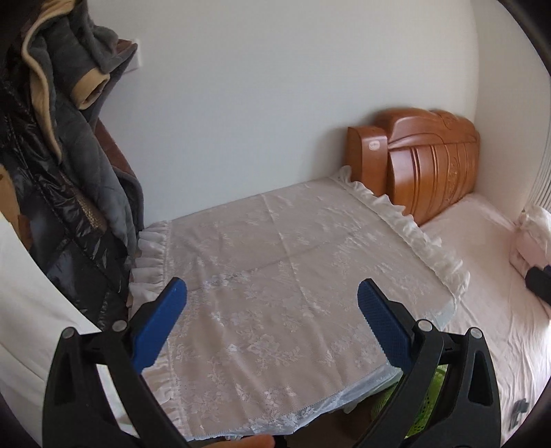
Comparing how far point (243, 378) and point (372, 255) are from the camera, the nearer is point (243, 378).
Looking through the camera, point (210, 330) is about 33.8 cm away.
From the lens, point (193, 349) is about 30.6 cm away.
